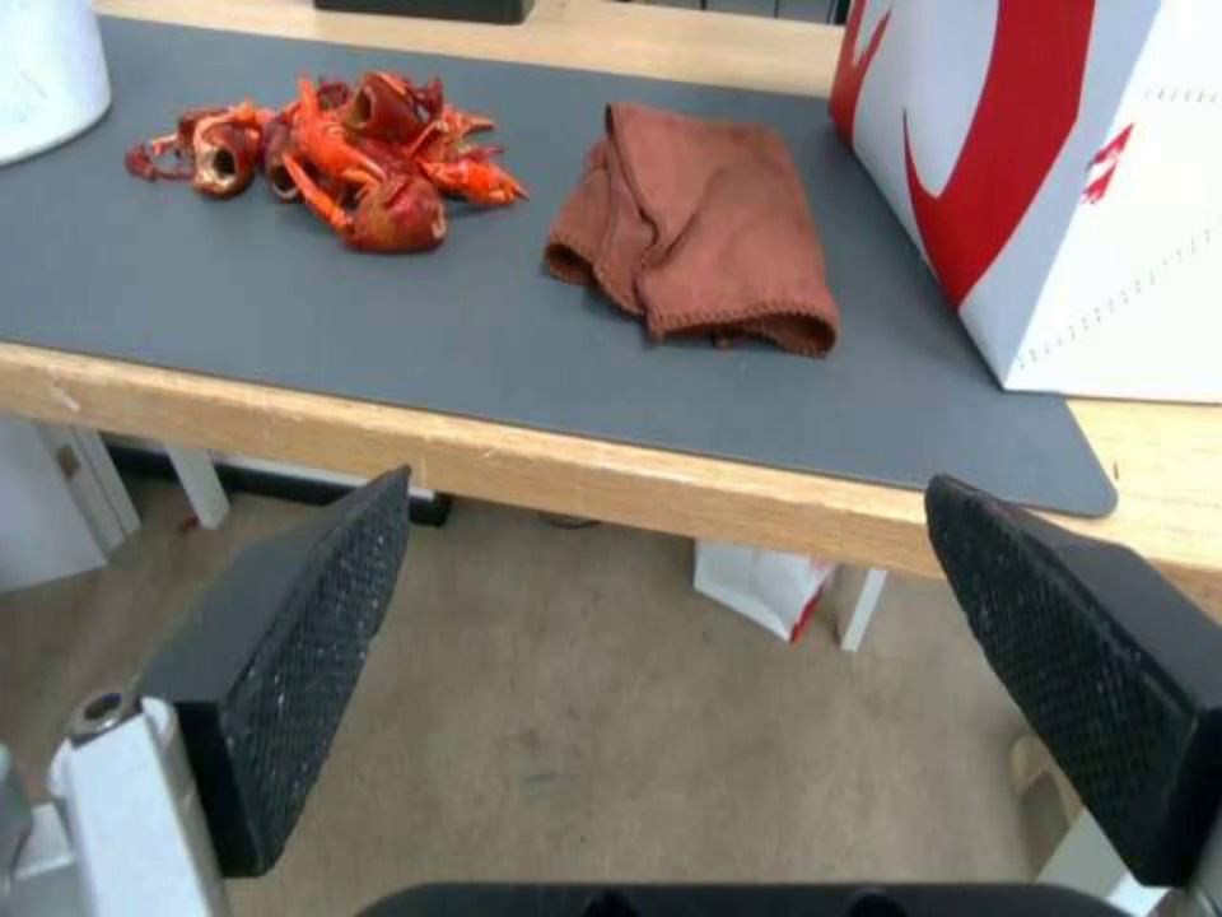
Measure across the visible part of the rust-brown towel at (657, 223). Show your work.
True size ~ 13.2 cm
Endpoints: (563, 208), (821, 250)
Size in the image = sqrt((821 - 563)**2 + (250 - 208)**2) = 261 px
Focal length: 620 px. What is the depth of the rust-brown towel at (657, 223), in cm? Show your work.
Depth = focal length * true size / size in the image = 620 * 13.2 / 261 = 31.4 cm
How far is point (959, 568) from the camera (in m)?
0.112
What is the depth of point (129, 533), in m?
1.156
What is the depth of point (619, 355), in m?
0.272
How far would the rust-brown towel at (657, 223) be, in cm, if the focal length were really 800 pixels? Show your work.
Depth = focal length * true size / size in the image = 800 * 13.2 / 261 = 40.5 cm
